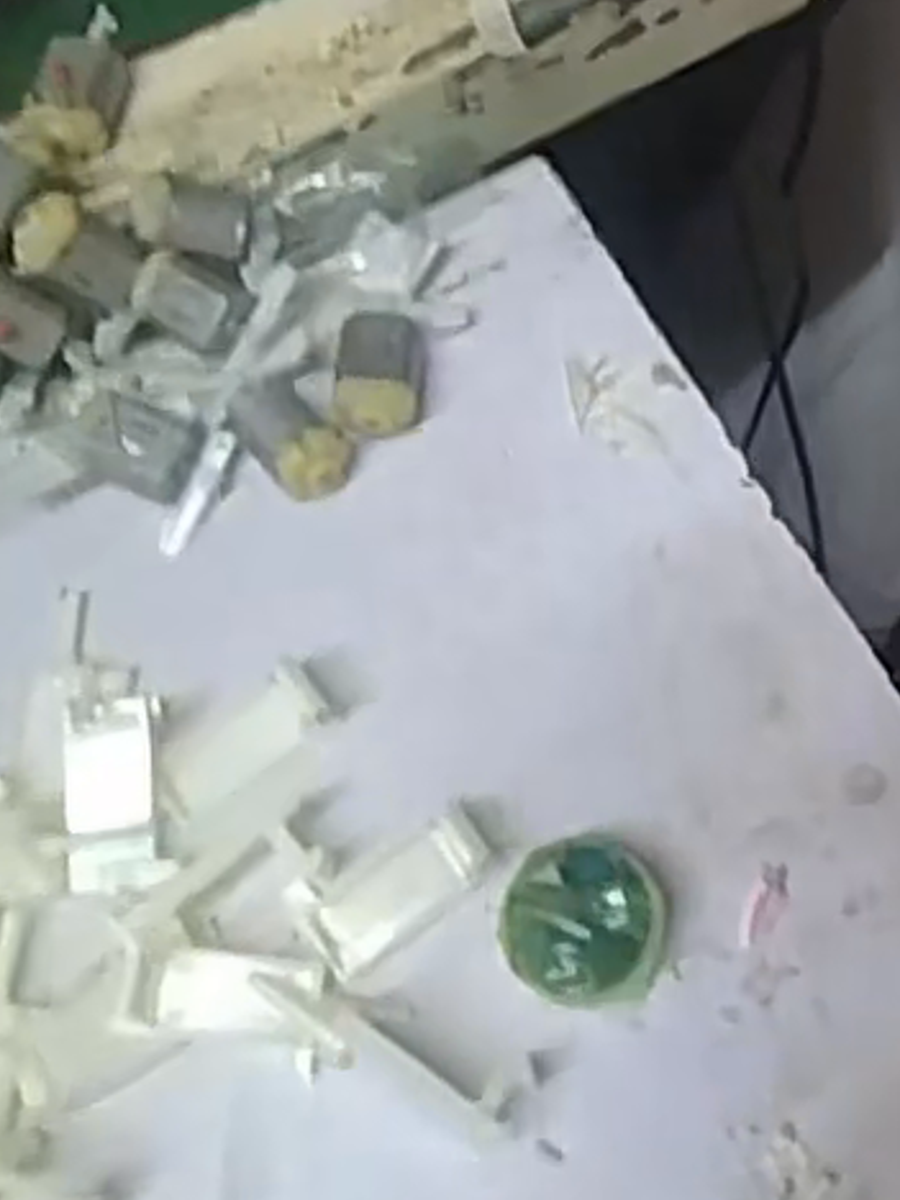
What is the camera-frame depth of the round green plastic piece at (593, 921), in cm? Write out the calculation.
Edges: (583, 834), (583, 1008)
True size across the line of sight ≈ 3.6 cm
Size in the image = 1008 - 834 = 174 px
Focal length ≈ 1510 px
Depth = focal length * true size / size in the image = 1510 * 3.6 / 174 = 31.2 cm
